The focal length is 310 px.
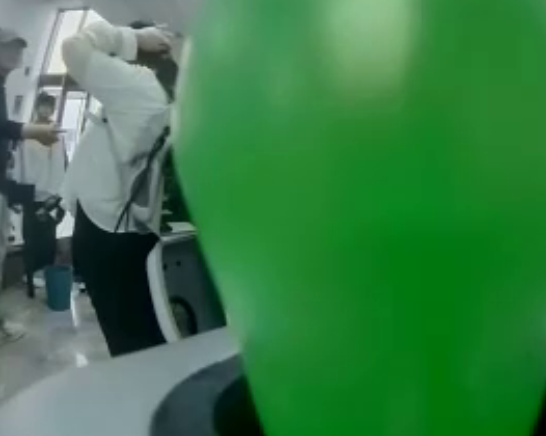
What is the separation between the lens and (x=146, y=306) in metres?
1.033

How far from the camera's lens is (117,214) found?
101.1 cm

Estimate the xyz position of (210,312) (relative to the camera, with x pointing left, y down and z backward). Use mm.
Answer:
(213, 313, -1105)

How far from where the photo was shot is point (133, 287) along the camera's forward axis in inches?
40.43

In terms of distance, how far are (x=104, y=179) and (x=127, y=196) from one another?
9.1 centimetres

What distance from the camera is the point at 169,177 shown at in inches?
40.35

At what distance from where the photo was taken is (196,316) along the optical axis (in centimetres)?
109.3

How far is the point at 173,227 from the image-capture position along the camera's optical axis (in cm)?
105.3

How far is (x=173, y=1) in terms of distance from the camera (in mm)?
3107

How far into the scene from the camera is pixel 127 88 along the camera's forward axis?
0.968 metres

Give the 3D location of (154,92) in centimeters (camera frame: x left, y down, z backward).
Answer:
(40.2, -38.6, -100.3)

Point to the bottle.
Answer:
[399, 181]
